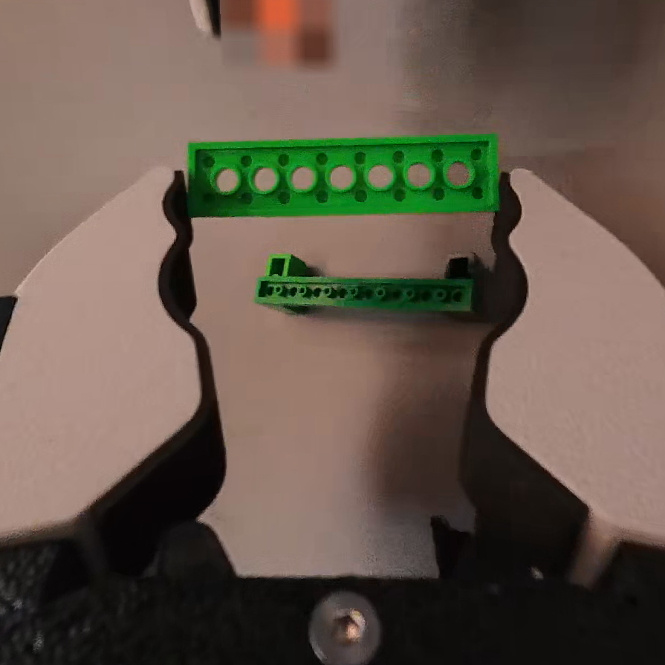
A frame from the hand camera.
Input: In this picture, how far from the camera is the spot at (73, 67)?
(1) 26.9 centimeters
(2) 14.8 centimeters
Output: 1
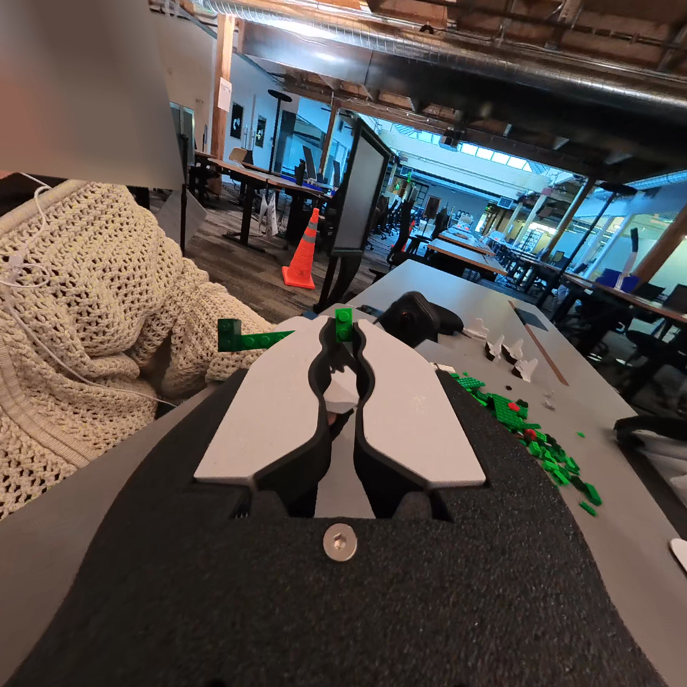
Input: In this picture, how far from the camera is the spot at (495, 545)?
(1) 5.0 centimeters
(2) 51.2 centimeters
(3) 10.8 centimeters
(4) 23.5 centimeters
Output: 1
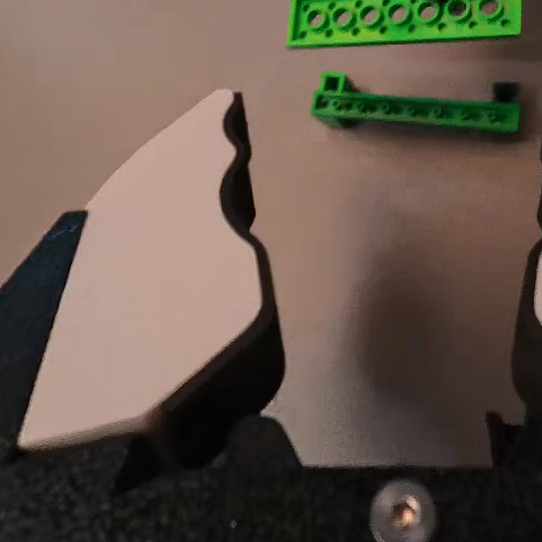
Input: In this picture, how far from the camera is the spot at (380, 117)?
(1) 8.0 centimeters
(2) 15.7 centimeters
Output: 2
